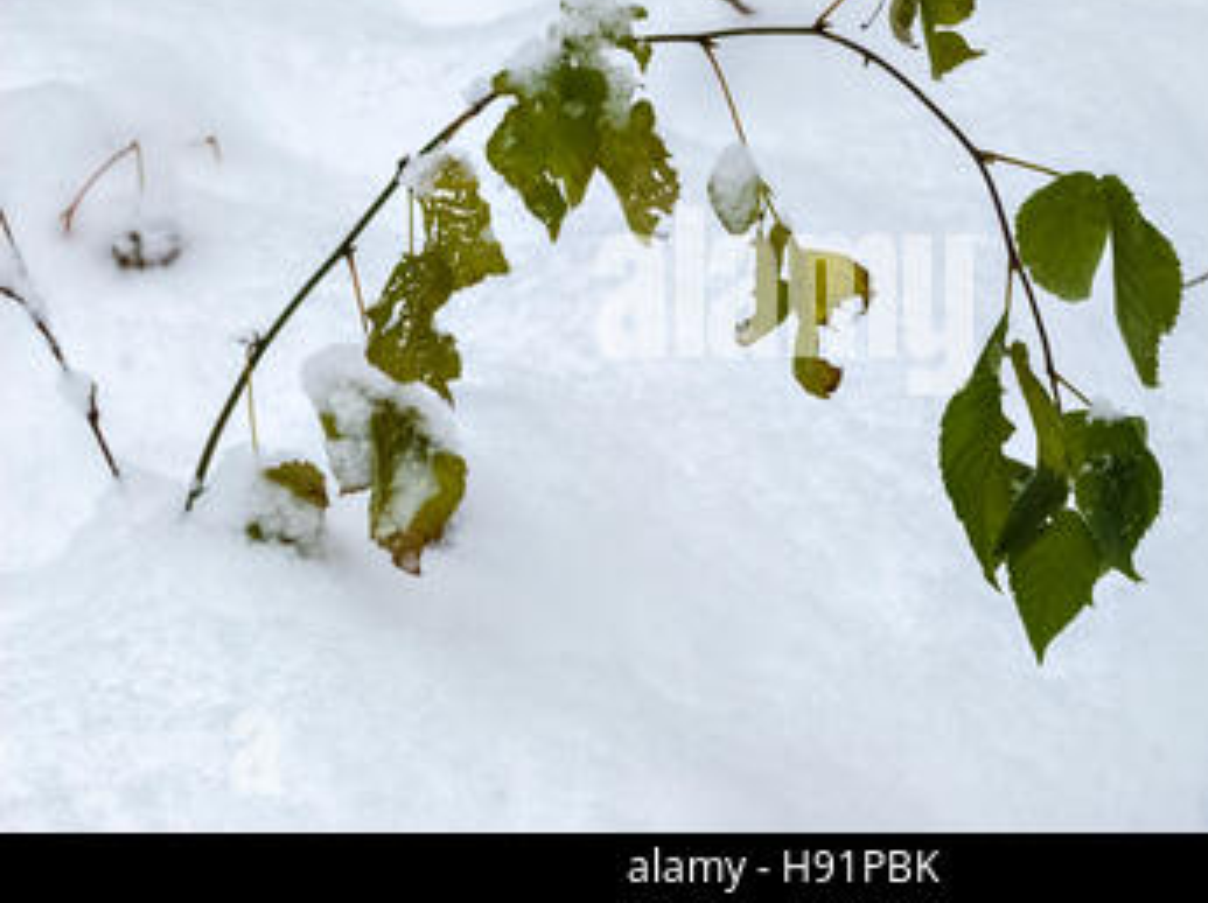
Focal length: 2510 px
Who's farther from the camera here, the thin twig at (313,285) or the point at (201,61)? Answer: The point at (201,61) is further.
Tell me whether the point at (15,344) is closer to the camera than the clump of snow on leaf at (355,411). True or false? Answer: False.
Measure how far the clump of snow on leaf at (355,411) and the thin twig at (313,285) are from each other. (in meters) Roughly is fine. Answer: Close to 0.04 meters.
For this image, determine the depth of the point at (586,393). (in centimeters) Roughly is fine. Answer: Roughly 84 centimeters.
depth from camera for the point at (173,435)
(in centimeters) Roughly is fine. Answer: Depth: 81 centimeters.
